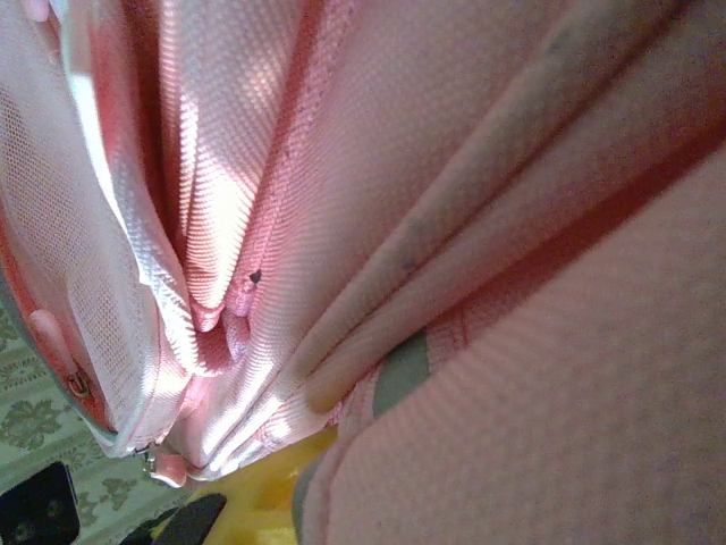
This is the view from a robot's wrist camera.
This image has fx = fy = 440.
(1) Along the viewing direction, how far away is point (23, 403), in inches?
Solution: The distance from the camera to point (23, 403) is 23.8in.
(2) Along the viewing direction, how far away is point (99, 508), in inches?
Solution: The distance from the camera to point (99, 508) is 24.7in.
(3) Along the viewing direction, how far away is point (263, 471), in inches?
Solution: The distance from the camera to point (263, 471) is 2.8in.
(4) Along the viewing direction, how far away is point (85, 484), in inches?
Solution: The distance from the camera to point (85, 484) is 24.6in.
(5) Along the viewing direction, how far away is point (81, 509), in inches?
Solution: The distance from the camera to point (81, 509) is 24.3in.
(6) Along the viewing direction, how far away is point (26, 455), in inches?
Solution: The distance from the camera to point (26, 455) is 23.4in.
